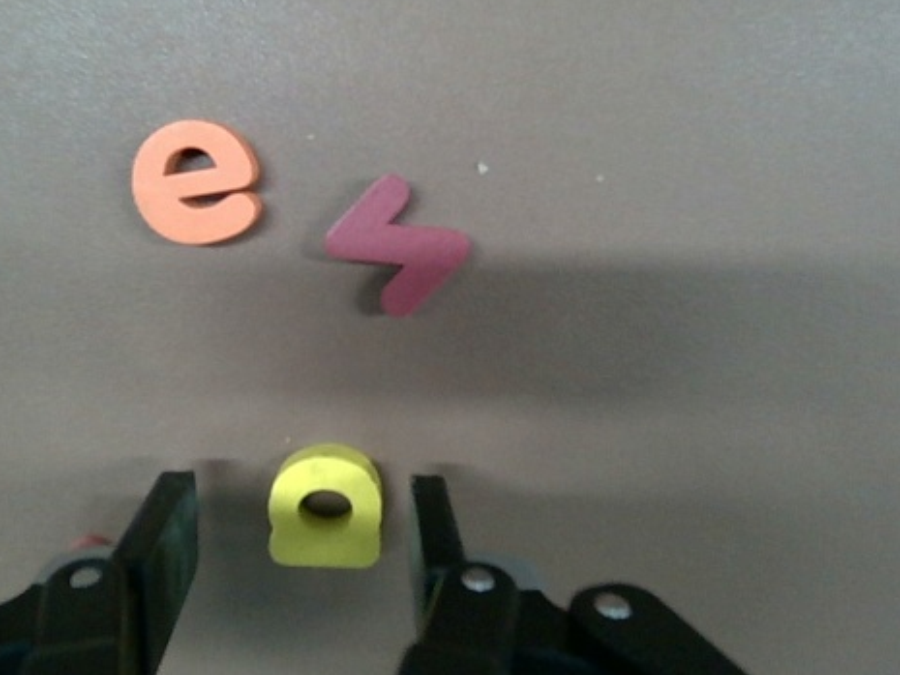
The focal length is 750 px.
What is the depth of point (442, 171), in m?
0.160
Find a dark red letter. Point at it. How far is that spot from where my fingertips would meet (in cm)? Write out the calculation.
Where the fingertips would meet: at (305, 517), depth: about 16.4 cm
Dark red letter: at (397, 244), depth: about 15.4 cm
Forward = object depth - fingertip depth = 15.4 - 16.4 = -1.0 cm
Right of the fingertips: about 2.0 cm
Down from the fingertips: about -6.0 cm
Distance = sqrt(forward^2 + right^2 + down^2) = sqrt((-1.0)^2 + 2.0^2 + (-6.0)^2) = 6.4 cm
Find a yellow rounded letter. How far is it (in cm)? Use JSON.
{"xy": [324, 507], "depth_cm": 16.8}
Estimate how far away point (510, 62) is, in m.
0.157
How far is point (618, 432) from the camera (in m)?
0.165
